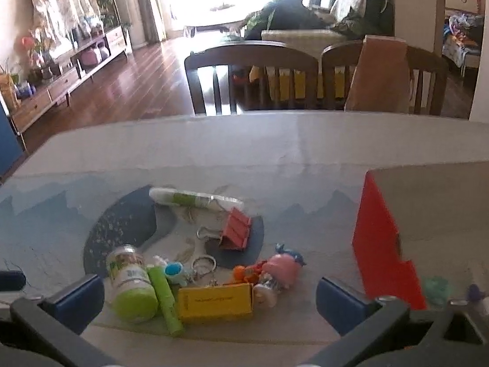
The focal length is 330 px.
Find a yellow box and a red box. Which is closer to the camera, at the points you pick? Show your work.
Yellow box: pixel (217, 300), depth ≈ 30.0 cm
Red box: pixel (383, 254), depth ≈ 26.0 cm
Comparison: 26.0 < 30.0
Answer: red box
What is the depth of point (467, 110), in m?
1.946
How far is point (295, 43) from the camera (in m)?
1.652
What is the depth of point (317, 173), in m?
0.470
